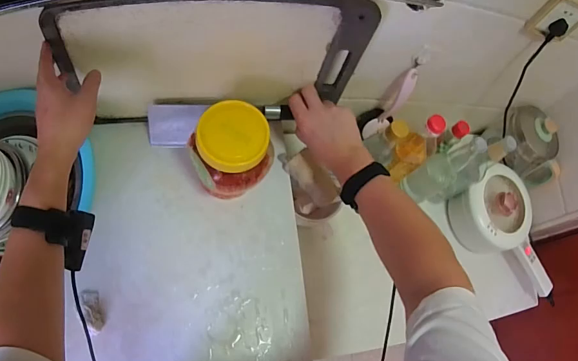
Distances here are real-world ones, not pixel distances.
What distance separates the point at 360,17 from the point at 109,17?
0.302 meters

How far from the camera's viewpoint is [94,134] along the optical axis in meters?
0.601

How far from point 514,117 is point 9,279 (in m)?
0.915

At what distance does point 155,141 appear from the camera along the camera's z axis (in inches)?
23.72

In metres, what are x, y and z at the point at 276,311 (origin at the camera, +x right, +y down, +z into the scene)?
(-0.018, 0.196, 0.571)

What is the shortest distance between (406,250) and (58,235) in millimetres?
378

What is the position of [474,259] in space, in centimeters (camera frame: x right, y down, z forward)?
(41.9, 16.8, 80.6)

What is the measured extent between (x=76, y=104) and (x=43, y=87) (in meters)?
0.054

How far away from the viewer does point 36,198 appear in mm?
327

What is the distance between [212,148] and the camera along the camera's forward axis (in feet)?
1.577

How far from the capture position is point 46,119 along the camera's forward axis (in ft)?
1.189

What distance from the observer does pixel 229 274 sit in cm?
57.4

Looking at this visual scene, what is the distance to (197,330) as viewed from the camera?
0.538 meters

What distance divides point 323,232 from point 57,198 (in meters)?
0.476

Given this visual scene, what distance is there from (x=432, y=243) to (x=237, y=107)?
0.281 meters

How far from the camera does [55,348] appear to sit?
1.004 feet

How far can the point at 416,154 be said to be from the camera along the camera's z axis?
0.719 meters

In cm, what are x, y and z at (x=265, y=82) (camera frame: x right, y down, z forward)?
(-3.3, -14.6, 57.2)
